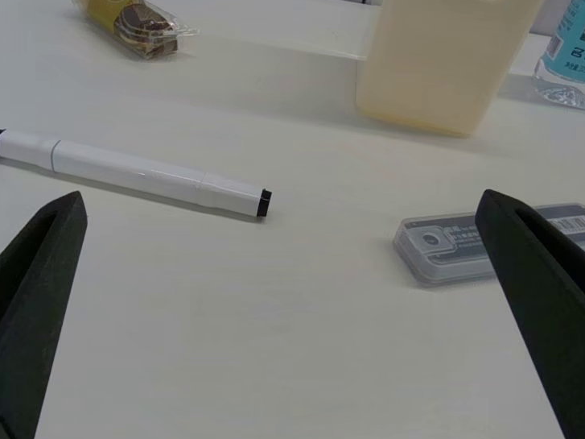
The scene depth at point <572, 383> is 90 millimetres.
In terms of distance to the camera, between point <257, 186> and point <578, 427> the larger belongs to point <257, 186>.
Relative to the camera, point <205, 196> sits at a depth of 269 millimetres.
Point <205, 196> and point <263, 176> are 49 millimetres apart.
Looking through the camera, point <263, 176> is about 307 millimetres away.
